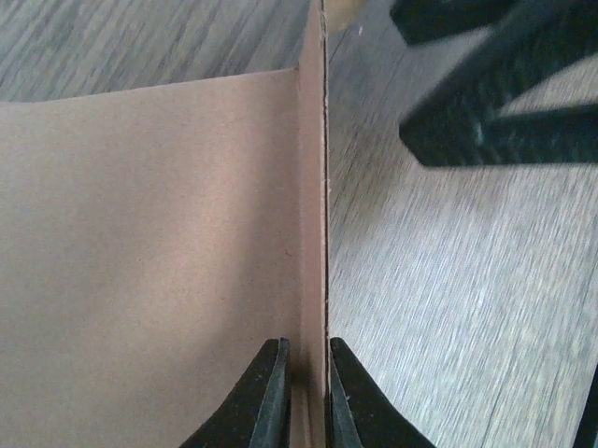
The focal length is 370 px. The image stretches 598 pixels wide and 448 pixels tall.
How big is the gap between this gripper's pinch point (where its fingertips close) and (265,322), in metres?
0.015

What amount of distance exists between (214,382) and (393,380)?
0.093m

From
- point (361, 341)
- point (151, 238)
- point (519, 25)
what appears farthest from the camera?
point (361, 341)

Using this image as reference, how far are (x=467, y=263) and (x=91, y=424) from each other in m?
0.157

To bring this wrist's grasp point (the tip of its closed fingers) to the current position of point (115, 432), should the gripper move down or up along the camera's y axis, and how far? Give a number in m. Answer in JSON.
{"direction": "down", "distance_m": 0.020}

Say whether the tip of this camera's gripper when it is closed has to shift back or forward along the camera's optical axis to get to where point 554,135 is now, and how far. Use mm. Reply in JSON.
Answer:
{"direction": "back", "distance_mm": 20}

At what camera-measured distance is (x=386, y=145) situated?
0.175 metres

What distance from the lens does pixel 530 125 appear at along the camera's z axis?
0.255ft

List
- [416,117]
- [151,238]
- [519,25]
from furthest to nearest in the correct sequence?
[151,238] > [416,117] > [519,25]

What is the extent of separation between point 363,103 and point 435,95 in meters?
0.102

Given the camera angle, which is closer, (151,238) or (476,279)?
(151,238)

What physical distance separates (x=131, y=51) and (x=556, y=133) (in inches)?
6.79

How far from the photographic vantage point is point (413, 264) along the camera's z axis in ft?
0.551

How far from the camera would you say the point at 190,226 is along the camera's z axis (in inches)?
4.23

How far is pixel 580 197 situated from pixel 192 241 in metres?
0.189

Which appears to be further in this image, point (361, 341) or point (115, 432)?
point (361, 341)

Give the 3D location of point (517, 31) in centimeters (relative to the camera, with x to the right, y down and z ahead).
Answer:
(3.6, -3.3, 6.2)

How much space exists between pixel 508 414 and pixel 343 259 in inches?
4.04

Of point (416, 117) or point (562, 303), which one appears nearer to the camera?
point (416, 117)

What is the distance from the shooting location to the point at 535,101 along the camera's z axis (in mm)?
187

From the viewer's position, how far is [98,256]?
10.6cm

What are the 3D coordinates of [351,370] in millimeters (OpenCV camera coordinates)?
(10, 28, 72)

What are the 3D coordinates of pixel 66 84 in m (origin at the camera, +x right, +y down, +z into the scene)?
(-0.106, -0.064, 0.162)

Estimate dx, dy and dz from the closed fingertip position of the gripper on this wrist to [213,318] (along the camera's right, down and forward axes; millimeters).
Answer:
(-25, -10, 5)

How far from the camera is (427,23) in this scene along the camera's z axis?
117 millimetres

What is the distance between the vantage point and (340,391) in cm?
6.5

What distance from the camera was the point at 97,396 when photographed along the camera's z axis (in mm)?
100
